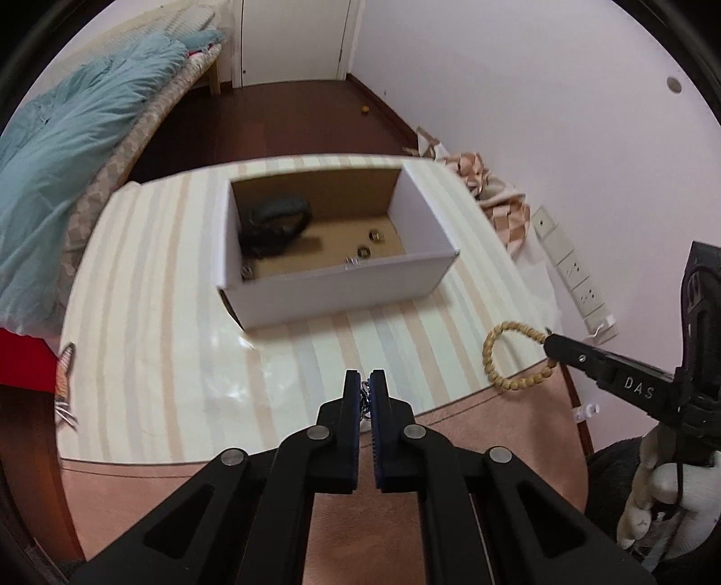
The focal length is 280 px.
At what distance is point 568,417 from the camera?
22.9cm

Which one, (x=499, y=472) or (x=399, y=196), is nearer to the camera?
(x=499, y=472)

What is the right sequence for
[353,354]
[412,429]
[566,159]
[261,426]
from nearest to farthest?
[412,429], [261,426], [353,354], [566,159]

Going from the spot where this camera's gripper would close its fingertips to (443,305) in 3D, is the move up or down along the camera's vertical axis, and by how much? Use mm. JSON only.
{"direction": "up", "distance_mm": 34}

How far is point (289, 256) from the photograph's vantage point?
265mm

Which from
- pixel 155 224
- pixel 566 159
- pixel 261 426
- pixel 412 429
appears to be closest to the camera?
pixel 412 429

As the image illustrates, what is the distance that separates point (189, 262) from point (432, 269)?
9.37 inches

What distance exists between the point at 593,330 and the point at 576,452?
0.559m

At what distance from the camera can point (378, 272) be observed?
7.90 inches

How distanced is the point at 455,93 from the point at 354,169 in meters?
1.036

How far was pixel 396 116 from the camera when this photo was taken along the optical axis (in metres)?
1.313

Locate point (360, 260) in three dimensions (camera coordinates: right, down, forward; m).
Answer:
(-0.002, -0.045, 0.277)

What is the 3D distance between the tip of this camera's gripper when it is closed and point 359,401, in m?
0.032

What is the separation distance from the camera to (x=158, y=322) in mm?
209

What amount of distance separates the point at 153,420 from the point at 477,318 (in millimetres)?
323

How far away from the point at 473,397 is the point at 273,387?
0.174 m

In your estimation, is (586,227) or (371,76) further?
(371,76)

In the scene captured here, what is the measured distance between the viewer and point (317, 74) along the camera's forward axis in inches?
65.45

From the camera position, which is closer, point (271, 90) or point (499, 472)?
point (499, 472)

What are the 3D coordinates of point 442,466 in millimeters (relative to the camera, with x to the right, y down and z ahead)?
(22, 44, 63)

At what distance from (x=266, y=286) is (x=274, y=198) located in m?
0.118

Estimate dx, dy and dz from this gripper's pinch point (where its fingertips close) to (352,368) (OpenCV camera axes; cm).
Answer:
(-0.8, 1.7, 9.4)

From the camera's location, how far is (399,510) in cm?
17.2

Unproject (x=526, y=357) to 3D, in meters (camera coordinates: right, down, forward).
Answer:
(0.177, 0.057, 0.257)

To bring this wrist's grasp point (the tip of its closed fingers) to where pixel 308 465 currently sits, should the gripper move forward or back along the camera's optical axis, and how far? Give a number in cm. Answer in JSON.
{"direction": "back", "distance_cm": 6.5}

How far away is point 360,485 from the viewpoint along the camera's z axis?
7.03 inches

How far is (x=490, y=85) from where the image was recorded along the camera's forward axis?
2.191ft
